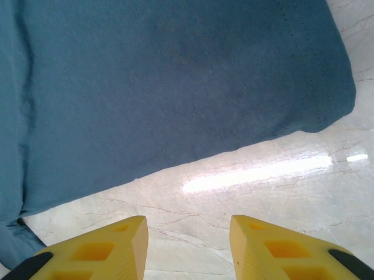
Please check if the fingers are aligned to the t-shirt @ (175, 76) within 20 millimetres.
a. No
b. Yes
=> a
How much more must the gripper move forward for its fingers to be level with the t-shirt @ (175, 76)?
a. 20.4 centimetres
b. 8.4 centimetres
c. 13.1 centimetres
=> b
